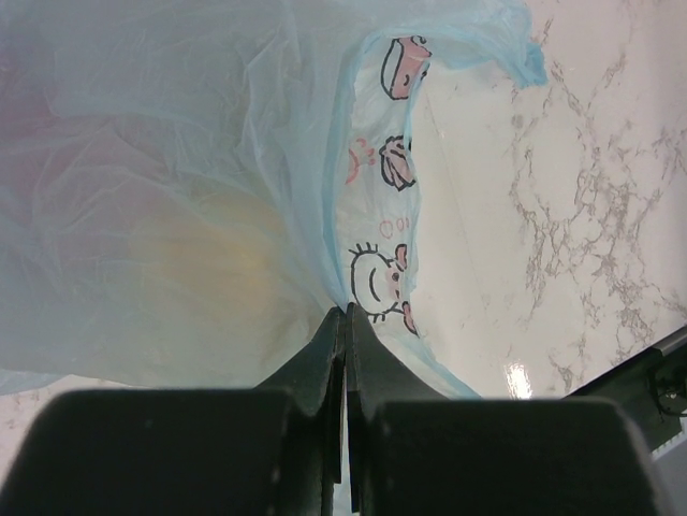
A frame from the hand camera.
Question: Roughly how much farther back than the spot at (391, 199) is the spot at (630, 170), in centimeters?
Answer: approximately 8.0 centimeters

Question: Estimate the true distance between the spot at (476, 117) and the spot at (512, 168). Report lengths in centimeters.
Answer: approximately 5.7 centimeters

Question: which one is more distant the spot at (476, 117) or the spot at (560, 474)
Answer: the spot at (476, 117)

